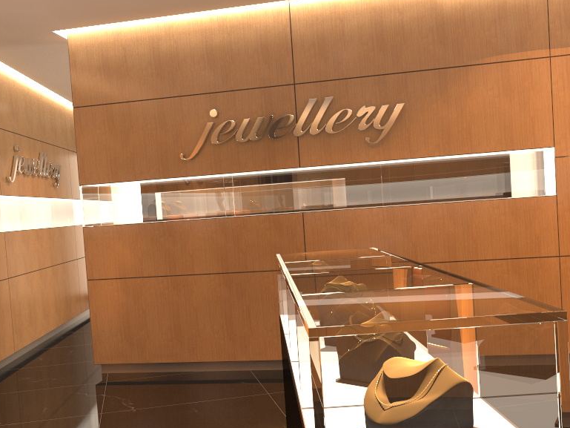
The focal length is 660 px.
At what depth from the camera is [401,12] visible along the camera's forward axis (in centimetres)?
581

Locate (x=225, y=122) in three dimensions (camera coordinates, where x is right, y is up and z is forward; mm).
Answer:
(-541, 828, 5997)

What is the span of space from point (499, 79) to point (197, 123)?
266cm

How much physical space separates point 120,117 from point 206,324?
2117mm

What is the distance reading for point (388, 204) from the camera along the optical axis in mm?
5864

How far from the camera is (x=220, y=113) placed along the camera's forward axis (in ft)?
19.9

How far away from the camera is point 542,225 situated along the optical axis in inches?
224

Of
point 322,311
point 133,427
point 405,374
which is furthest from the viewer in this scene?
point 133,427

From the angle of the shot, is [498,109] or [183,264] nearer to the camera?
[498,109]

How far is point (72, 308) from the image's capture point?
30.9ft

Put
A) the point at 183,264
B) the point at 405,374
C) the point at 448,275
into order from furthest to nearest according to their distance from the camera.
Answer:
the point at 183,264 > the point at 448,275 > the point at 405,374

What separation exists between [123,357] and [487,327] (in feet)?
17.2

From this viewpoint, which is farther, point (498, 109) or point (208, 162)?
point (208, 162)

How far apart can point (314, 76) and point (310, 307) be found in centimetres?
436

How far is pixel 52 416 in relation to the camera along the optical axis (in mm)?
4996

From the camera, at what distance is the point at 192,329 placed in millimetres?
6135

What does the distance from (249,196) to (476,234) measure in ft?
6.64

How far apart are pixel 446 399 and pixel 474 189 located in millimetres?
4443

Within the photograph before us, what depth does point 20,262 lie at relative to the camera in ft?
24.5

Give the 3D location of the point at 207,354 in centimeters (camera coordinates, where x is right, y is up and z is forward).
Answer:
(-73, -132, 612)

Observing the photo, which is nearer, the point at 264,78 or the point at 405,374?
the point at 405,374

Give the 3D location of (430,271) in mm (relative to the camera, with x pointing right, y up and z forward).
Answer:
(551, -221, 2527)

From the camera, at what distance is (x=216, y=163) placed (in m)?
6.07
